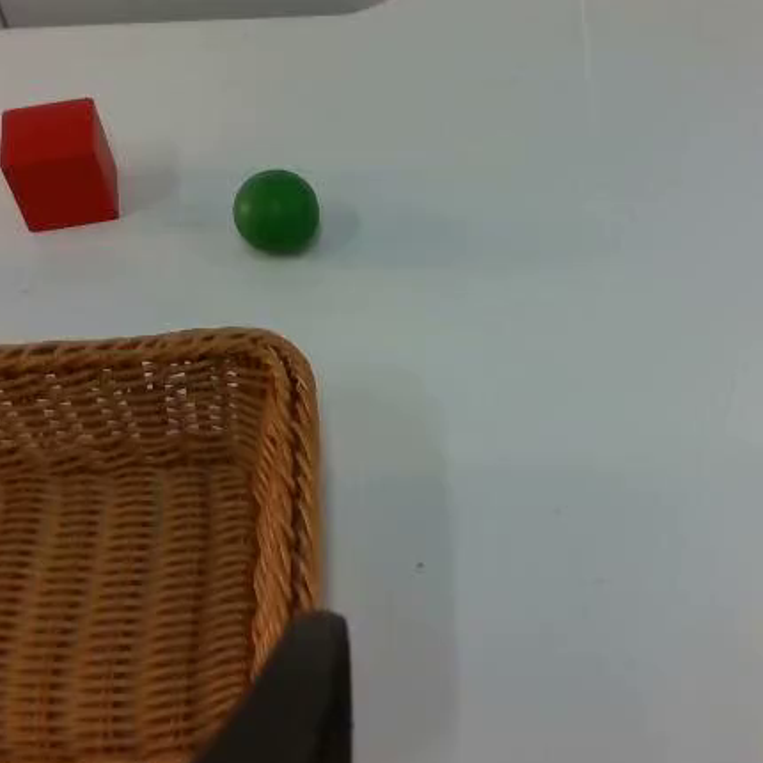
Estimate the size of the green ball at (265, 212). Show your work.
Real size ≈ 4.5 cm
Endpoints: (233, 212), (320, 212)
Size in pixels = 320 − 233 = 87 px
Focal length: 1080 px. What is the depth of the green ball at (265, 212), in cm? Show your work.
Distance = focal length × real size / size in pixels = 1080 × 4.5 / 87 = 55.9 cm
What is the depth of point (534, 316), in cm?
53.6
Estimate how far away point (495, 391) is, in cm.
50.6
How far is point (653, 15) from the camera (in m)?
0.707
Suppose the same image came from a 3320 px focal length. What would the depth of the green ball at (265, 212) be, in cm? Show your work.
Distance = focal length × real size / size in pixels = 3320 × 4.5 / 87 = 171.7 cm
